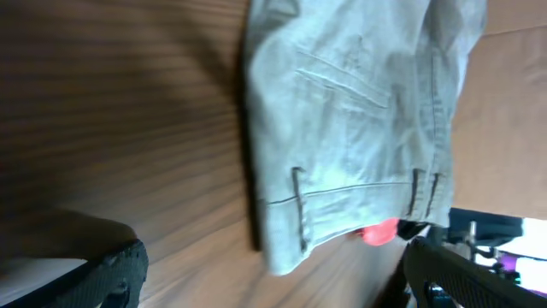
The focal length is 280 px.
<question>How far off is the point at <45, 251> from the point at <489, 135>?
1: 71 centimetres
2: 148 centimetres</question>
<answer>1: 71 centimetres</answer>
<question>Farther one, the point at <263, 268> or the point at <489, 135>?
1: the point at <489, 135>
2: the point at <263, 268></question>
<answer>1: the point at <489, 135></answer>
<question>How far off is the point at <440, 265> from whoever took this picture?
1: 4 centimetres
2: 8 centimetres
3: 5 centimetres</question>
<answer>2: 8 centimetres</answer>
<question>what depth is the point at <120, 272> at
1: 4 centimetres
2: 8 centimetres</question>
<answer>2: 8 centimetres</answer>
